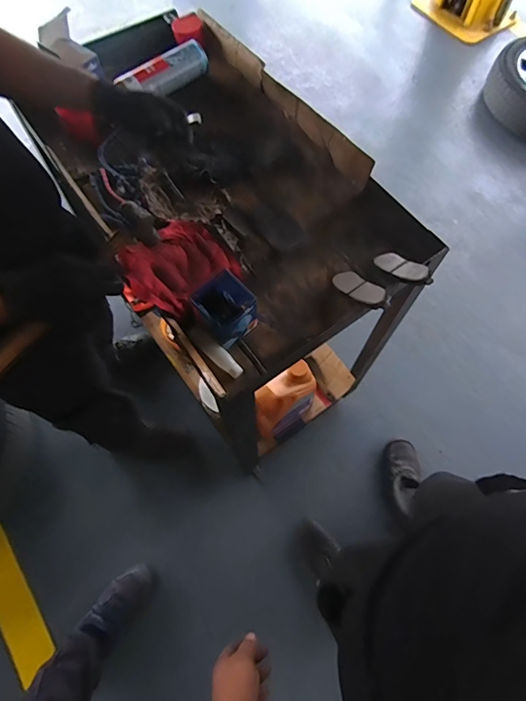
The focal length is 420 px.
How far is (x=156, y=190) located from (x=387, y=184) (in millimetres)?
1217

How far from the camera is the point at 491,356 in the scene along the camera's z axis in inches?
56.91

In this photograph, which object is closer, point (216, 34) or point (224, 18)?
point (216, 34)

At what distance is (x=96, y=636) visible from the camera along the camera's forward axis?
3.401ft

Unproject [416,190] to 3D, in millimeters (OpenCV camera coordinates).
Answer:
(627, -653, 1687)

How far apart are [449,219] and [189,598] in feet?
5.321

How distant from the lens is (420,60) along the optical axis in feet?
6.699

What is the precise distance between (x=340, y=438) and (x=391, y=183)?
1050mm

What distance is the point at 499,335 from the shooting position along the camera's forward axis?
4.828ft

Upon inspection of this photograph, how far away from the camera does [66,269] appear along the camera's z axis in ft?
1.876

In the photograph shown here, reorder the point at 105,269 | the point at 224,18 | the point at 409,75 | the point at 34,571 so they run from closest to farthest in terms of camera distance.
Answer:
the point at 105,269
the point at 34,571
the point at 409,75
the point at 224,18

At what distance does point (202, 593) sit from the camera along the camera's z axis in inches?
47.98

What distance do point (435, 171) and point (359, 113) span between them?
475 mm

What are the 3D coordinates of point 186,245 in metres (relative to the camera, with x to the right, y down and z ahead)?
(-0.130, -0.178, 0.710)

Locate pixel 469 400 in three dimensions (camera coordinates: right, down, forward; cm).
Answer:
(68.7, 16.5, 138.7)

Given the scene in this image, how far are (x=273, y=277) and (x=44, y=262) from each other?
0.345 m

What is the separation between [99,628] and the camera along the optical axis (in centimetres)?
105.5

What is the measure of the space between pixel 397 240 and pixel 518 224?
124.9 cm

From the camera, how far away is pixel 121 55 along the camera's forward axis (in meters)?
0.902

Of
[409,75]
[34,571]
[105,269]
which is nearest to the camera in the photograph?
[105,269]

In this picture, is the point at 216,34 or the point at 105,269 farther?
the point at 216,34

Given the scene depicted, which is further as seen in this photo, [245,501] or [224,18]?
[224,18]

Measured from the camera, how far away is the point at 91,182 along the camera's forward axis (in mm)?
763
